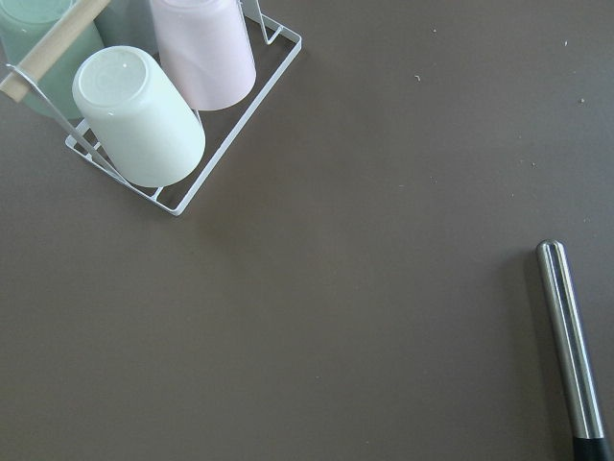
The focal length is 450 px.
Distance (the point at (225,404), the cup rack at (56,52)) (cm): 29.7
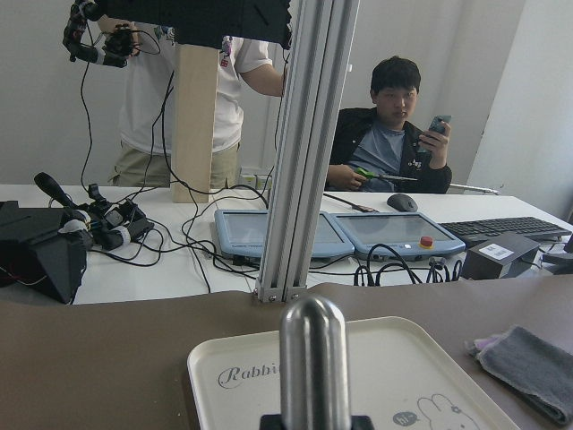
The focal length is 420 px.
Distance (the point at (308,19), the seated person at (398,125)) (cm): 134.2
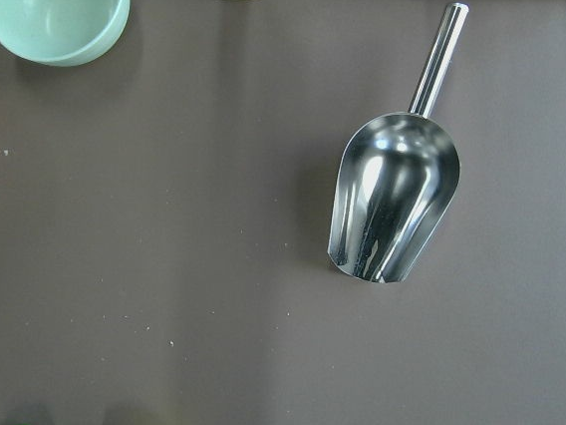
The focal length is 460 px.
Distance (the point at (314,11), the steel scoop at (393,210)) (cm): 20.7
